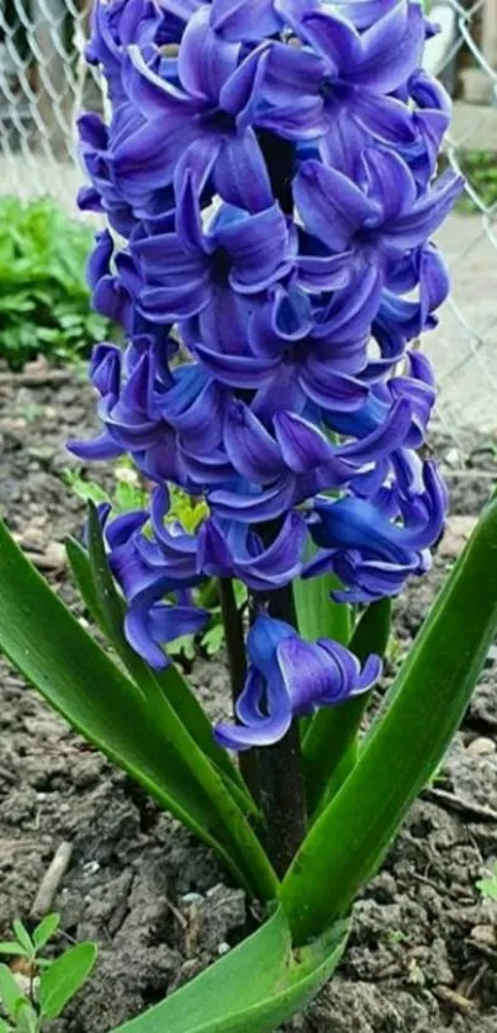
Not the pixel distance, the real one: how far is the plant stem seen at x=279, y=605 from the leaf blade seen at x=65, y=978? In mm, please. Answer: 83mm
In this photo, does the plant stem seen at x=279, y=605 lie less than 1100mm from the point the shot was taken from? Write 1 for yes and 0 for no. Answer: 1
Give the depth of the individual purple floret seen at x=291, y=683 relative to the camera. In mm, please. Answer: 438mm
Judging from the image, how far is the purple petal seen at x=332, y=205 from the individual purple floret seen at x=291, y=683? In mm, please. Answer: 90mm
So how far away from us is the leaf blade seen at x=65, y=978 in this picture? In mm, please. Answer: 442mm
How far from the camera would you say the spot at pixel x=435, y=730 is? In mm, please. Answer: 429mm
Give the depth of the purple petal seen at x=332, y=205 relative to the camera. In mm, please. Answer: 411mm
